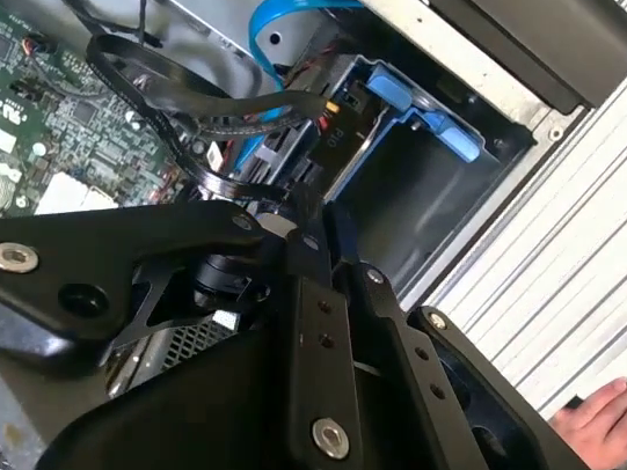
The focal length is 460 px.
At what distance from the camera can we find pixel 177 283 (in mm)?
107

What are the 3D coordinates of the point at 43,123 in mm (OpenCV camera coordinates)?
(-174, -72, 287)

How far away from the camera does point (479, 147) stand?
0.166 m

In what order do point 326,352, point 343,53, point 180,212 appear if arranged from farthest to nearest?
point 343,53, point 180,212, point 326,352

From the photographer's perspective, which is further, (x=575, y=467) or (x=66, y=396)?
(x=575, y=467)

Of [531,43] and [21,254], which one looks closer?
[21,254]

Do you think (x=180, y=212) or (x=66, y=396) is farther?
(x=180, y=212)

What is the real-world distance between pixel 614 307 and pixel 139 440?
432mm

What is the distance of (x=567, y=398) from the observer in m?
0.428

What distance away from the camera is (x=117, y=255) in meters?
0.083

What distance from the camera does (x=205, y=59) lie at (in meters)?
0.289

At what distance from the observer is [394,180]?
0.264 meters

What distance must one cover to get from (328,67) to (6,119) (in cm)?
23.2

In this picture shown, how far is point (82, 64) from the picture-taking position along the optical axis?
27.6 centimetres

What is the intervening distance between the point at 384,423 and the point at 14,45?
309 millimetres

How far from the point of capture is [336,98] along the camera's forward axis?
163mm

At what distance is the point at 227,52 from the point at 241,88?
0.076 feet

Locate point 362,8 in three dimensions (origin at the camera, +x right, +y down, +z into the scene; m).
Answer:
(0.017, -0.078, 0.158)

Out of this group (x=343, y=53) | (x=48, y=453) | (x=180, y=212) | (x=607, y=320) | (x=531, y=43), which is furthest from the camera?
(x=607, y=320)

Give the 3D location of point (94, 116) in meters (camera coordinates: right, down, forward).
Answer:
(-0.140, -0.076, 0.287)

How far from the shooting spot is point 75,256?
0.253ft

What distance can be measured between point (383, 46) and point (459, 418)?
0.126 metres

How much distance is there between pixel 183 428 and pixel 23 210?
12.07 inches
